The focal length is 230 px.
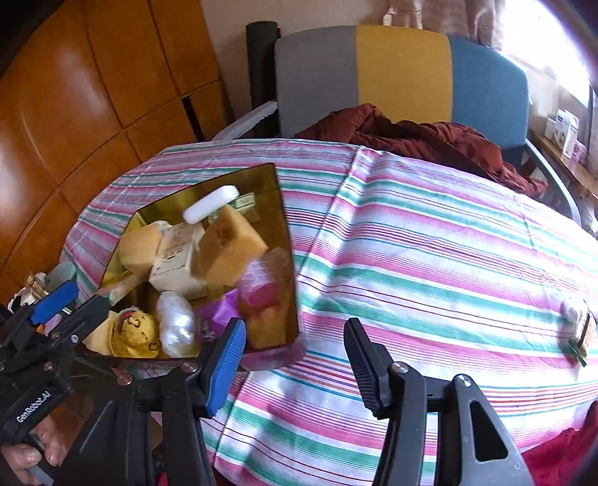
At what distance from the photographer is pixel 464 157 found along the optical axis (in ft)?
1.210

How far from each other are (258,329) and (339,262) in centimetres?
12.2

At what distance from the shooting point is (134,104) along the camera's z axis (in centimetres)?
66.8

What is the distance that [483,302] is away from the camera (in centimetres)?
19.5

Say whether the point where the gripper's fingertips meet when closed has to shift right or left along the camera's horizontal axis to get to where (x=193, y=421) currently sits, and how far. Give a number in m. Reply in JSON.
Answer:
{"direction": "left", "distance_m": 0.030}

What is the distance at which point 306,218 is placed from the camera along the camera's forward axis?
31.3 cm

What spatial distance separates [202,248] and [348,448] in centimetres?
23.7

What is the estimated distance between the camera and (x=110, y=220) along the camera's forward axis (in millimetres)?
475

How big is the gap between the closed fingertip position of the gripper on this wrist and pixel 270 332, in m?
0.102

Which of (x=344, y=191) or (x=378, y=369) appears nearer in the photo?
(x=378, y=369)

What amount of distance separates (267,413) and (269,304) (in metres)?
0.111

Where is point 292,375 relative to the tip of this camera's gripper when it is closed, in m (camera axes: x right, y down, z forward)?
(-0.002, 0.070, 0.067)

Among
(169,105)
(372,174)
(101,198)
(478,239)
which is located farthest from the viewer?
(169,105)

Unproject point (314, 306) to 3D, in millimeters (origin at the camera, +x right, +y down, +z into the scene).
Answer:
(23, 48, 241)

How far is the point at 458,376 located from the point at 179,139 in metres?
1.337

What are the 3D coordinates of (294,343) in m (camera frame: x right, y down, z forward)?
(0.000, 0.059, 0.160)

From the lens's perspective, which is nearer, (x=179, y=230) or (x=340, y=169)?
(x=179, y=230)

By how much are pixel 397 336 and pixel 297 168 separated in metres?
0.333

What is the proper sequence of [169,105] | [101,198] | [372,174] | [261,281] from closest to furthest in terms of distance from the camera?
1. [261,281]
2. [372,174]
3. [101,198]
4. [169,105]

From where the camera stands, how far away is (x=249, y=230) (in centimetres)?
20.7

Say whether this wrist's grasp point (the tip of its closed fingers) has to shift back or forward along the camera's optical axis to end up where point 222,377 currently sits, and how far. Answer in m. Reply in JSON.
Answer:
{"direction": "back", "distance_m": 0.049}

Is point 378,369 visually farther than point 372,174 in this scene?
No

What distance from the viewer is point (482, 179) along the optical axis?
0.325 meters

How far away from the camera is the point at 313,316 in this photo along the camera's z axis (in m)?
0.233

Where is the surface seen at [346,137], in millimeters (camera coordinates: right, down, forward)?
(133, -313, 510)

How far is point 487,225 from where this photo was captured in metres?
0.257

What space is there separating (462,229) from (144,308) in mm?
464
